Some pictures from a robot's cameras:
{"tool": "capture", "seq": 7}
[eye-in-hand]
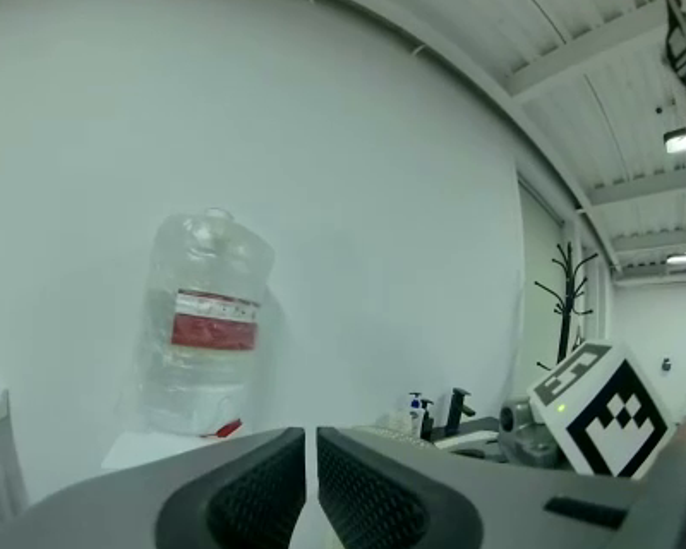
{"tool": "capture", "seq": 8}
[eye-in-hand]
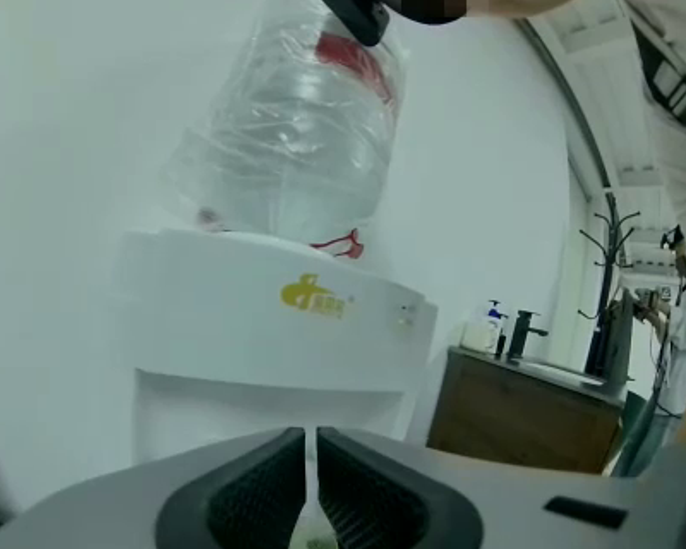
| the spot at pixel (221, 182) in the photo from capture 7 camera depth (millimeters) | 705 |
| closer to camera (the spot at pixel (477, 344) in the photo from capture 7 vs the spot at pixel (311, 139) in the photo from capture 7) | spot at pixel (311, 139) in the photo from capture 7 |
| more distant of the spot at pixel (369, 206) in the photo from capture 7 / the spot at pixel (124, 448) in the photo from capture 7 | spot at pixel (369, 206) in the photo from capture 7 |
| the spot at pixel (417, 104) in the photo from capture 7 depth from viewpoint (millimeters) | 1241 |
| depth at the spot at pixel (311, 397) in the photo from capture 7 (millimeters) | 738 |
